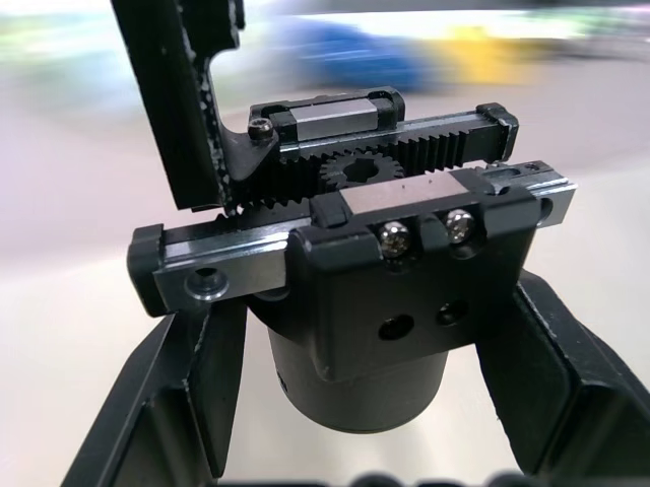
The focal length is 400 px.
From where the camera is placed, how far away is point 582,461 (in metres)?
0.060

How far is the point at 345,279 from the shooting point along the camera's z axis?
0.189 ft

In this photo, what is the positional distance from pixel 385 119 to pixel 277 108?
2.2 centimetres

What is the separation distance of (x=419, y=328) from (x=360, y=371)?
13mm

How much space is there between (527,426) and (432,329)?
0.023 meters

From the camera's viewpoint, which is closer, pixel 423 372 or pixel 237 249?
pixel 237 249

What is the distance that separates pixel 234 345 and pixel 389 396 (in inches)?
1.40

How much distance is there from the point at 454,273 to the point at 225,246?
0.036m

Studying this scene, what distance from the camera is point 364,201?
0.062 m

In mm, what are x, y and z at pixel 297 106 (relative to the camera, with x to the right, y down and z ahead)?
(-5, -27, 82)

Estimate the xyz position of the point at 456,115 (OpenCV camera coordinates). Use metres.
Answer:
(0.028, -0.027, 0.085)

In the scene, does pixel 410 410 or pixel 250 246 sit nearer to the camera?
pixel 250 246

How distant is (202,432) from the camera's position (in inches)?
2.53

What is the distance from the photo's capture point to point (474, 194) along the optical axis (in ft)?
0.206

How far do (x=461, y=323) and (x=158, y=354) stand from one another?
5.1cm

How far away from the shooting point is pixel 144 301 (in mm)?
63

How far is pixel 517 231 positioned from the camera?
2.43 inches

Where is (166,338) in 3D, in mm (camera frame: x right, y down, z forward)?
(-26, 16, 67)

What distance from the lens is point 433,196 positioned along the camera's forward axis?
0.062 metres

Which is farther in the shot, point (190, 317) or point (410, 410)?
point (410, 410)

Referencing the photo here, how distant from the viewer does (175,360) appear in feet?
0.206
